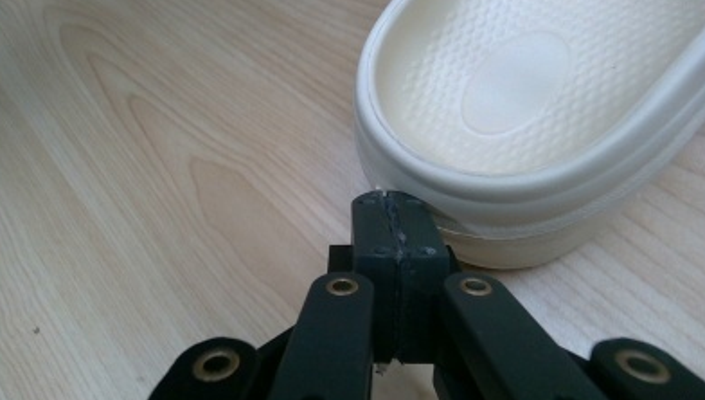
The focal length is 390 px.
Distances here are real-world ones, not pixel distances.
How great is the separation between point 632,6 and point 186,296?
17.2cm

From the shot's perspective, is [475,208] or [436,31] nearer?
[475,208]

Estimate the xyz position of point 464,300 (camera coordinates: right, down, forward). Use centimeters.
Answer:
(2.0, 1.8, 6.9)

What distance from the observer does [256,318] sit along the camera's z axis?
13.4 centimetres

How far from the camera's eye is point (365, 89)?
11.4 cm

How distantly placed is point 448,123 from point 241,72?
0.367ft

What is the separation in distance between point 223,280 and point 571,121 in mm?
122

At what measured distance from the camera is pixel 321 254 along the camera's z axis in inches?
5.48

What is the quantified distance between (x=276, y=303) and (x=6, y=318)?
11.2 cm

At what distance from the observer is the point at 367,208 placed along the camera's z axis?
98 mm

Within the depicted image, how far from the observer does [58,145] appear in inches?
7.43

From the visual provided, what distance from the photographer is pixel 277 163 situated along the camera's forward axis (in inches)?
6.29

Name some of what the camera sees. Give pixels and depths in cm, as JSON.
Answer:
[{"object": "cream slipper", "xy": [549, 96], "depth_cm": 11.2}]

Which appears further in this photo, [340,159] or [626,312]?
[340,159]

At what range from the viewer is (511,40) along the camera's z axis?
0.418ft

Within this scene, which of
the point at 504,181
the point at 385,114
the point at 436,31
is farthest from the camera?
the point at 436,31

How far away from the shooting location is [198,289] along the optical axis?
0.468 feet

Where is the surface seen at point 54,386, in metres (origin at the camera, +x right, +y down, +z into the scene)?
(-0.105, 0.066, 0.137)
